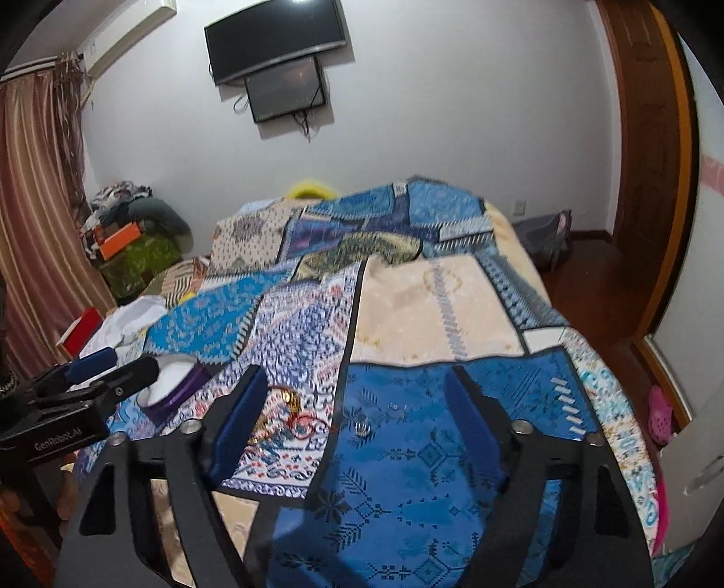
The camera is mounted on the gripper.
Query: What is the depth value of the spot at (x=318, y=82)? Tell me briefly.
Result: Its depth is about 1.1 m.
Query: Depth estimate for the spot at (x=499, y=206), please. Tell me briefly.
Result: About 1.4 m.
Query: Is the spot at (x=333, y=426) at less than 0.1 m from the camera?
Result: no
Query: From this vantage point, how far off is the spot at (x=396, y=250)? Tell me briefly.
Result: Maybe 0.5 m.
